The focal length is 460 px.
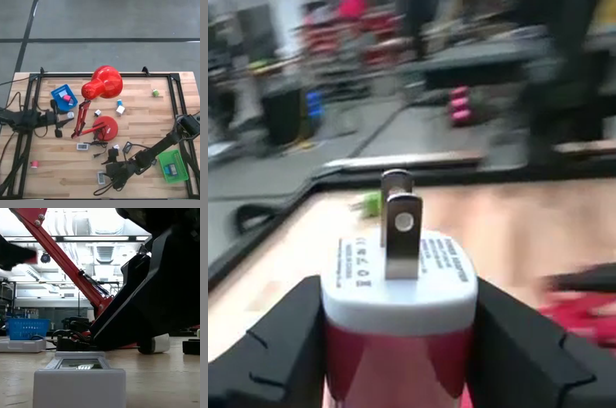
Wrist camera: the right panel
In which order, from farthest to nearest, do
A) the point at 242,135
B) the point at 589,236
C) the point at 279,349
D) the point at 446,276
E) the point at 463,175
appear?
the point at 242,135, the point at 463,175, the point at 589,236, the point at 446,276, the point at 279,349

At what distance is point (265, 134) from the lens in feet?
14.313

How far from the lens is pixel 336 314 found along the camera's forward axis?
0.081m

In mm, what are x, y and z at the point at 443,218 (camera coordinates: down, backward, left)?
(20, -609, -39)

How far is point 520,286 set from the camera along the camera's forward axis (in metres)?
0.446

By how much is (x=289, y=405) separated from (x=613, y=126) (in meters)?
0.919

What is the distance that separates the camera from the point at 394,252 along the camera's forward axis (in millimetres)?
85

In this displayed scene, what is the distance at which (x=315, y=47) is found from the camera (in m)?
4.855

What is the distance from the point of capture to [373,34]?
5093mm

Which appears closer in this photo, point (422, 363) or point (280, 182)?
point (422, 363)

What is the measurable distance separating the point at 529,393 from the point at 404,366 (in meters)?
0.023

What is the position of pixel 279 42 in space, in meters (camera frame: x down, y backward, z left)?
(-1.698, -4.680, 1.408)

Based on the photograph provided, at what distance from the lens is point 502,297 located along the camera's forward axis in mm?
93

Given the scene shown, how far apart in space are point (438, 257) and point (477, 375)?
0.079 feet

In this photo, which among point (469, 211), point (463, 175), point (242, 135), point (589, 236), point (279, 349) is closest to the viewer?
point (279, 349)

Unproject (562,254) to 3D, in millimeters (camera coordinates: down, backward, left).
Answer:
(52, -494, -153)

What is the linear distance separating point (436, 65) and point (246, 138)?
380.4 centimetres

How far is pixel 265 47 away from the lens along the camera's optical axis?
15.124ft

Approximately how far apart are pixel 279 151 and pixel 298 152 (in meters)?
0.240

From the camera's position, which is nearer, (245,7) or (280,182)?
(280,182)

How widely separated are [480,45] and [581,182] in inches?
25.48

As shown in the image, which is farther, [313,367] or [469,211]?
[469,211]

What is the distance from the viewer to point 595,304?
253mm
